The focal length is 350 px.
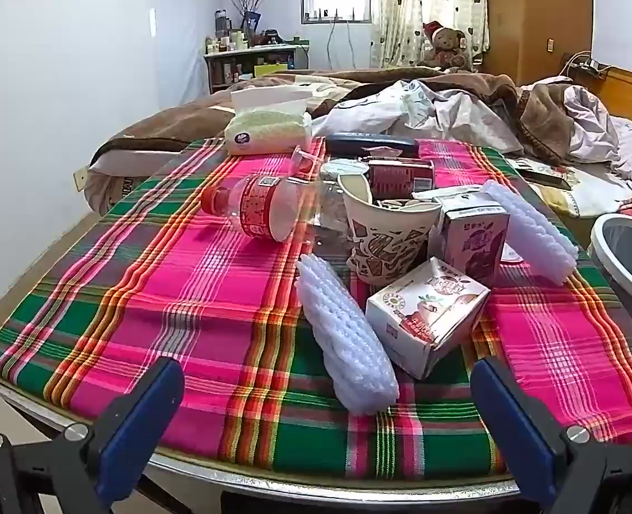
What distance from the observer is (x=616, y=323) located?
0.209m

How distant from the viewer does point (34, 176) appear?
3.305 feet

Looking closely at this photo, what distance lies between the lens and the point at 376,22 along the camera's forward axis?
7.267 ft

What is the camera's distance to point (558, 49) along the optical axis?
1456mm

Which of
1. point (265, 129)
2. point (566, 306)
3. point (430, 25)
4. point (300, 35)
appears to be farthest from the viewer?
point (300, 35)

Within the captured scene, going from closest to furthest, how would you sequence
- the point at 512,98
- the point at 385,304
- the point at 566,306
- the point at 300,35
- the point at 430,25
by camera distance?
the point at 385,304
the point at 566,306
the point at 512,98
the point at 430,25
the point at 300,35

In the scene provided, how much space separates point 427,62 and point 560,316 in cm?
267.4

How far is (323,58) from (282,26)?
45.1 centimetres

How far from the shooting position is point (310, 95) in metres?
0.504

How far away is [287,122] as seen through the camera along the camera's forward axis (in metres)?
0.518

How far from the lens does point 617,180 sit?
2.656 feet

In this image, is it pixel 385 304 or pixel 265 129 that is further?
pixel 265 129

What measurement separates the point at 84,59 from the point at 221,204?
150.5 cm

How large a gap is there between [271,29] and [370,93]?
207.3cm

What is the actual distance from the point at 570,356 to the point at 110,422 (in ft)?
0.876

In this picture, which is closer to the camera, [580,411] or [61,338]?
[580,411]

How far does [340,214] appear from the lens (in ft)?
1.029

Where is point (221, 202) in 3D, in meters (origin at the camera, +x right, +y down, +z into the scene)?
(-0.092, -0.054, 0.328)

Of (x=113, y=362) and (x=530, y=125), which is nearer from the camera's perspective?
(x=113, y=362)

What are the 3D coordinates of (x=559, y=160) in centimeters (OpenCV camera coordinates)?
(76.3, -30.8, 86.1)

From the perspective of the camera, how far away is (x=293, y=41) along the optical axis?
2403mm

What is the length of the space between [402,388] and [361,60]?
284.2 cm

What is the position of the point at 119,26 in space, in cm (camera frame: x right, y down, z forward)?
(-101.7, -118.1, 126.8)
